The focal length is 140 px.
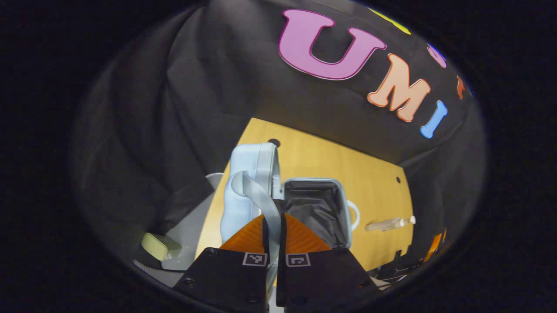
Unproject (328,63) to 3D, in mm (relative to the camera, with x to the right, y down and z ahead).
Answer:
(167, -361, 334)

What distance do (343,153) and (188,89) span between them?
812 millimetres

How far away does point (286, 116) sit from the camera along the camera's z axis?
595mm

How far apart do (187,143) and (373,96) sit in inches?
37.03

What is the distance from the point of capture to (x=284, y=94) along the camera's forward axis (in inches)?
19.52

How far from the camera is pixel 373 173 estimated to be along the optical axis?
0.626 m

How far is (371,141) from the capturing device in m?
0.602

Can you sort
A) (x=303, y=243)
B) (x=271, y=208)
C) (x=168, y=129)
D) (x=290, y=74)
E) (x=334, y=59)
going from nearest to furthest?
(x=303, y=243) < (x=271, y=208) < (x=334, y=59) < (x=290, y=74) < (x=168, y=129)

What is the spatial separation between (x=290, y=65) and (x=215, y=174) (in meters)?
1.023

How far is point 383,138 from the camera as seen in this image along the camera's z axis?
0.567m

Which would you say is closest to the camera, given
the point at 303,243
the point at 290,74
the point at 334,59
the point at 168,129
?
the point at 303,243

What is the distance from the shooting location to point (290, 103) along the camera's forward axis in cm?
52.8

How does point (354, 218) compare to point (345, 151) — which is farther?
point (345, 151)

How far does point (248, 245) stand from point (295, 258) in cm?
3.8

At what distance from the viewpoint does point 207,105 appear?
53.7 centimetres

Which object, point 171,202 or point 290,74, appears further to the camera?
point 171,202

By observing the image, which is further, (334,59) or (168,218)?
(168,218)

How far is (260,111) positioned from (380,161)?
769 mm

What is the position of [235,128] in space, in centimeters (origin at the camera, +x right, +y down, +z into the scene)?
(-22.7, -18.5, 68.8)

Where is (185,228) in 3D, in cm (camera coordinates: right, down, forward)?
(-72.4, 60.7, 77.4)

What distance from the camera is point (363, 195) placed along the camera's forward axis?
0.526 m

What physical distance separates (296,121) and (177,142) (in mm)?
619

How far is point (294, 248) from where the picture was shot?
7.9 cm
